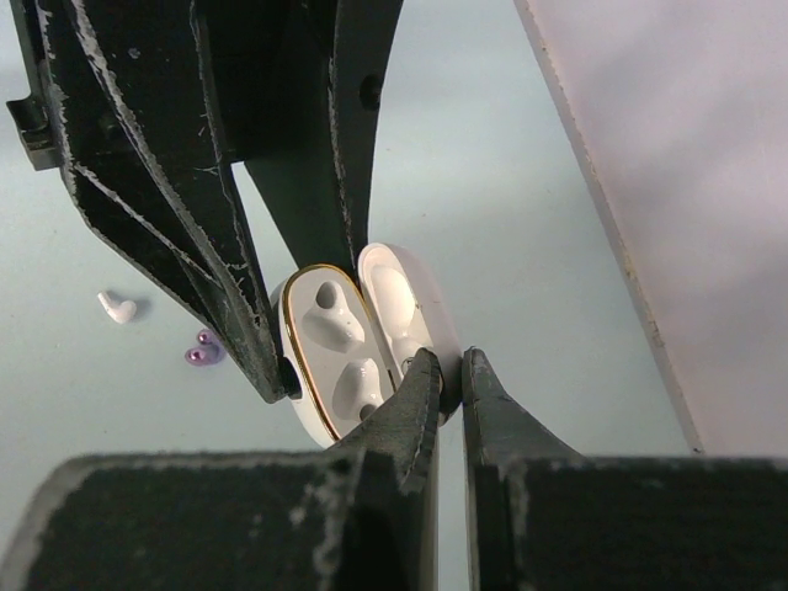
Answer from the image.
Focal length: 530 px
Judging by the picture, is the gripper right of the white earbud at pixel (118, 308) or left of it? right
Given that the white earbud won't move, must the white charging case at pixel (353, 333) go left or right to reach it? left
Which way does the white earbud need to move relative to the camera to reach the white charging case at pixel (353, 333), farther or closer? closer
